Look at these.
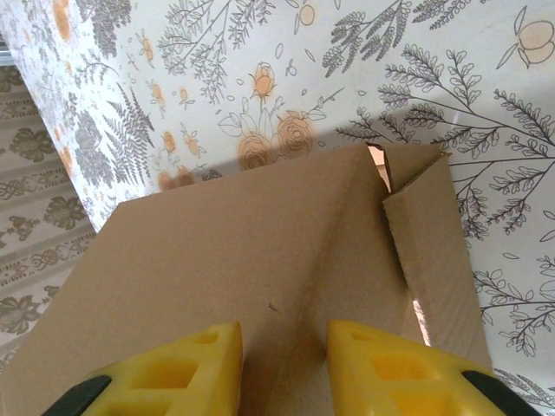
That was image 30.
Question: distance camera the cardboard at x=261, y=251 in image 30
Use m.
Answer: 0.12

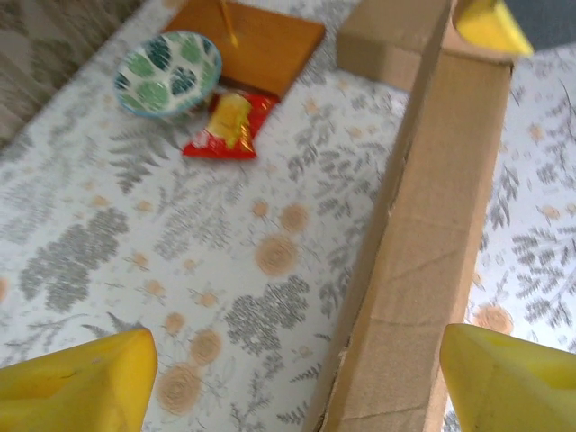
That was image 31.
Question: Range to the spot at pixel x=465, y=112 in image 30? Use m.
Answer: 0.14

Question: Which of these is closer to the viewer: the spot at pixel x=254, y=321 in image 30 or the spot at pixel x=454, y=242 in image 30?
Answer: spot at pixel x=254, y=321 in image 30

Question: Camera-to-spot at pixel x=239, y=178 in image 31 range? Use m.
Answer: 0.38

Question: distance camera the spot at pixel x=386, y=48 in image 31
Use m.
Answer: 0.36

